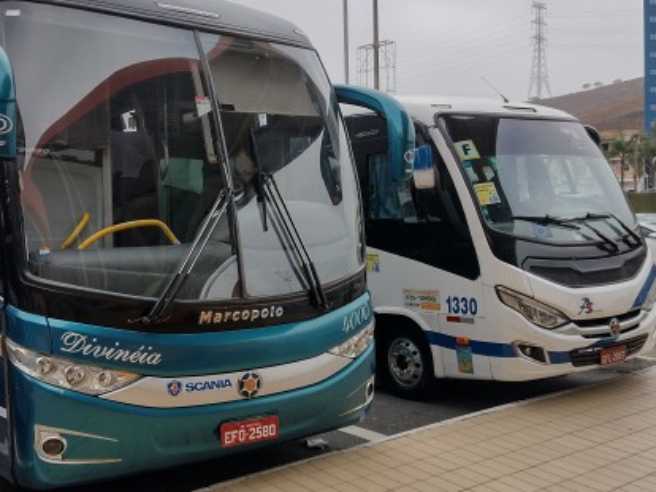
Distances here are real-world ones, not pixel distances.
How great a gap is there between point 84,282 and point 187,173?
0.98 metres

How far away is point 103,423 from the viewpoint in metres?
4.32

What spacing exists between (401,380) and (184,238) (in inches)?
149

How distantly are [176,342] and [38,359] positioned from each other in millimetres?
746

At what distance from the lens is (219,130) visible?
5033 mm

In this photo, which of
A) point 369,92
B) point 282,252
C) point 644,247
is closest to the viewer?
point 282,252

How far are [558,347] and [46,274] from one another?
14.6 feet

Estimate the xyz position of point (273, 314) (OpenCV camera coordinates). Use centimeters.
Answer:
(-34, 42, 491)

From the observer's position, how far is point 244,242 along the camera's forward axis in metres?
4.93

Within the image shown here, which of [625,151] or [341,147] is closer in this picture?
[341,147]

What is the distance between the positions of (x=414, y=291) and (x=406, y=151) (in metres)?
1.81

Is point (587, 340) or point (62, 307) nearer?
point (62, 307)

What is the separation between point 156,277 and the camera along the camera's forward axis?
4564mm

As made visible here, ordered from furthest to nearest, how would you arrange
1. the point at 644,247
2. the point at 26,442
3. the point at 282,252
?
the point at 644,247 → the point at 282,252 → the point at 26,442

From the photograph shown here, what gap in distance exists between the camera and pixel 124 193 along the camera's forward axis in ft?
15.5

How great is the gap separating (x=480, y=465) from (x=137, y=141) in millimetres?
3204

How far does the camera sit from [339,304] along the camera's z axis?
5406 millimetres

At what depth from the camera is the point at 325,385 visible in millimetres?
5229

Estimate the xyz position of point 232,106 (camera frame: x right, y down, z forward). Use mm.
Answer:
(-619, -898, 5135)

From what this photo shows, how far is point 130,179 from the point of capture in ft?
15.6

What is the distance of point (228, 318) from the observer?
470cm

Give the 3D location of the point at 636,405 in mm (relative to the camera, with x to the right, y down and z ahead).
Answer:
(2775, 1445, 7359)

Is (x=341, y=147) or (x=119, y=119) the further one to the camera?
(x=341, y=147)
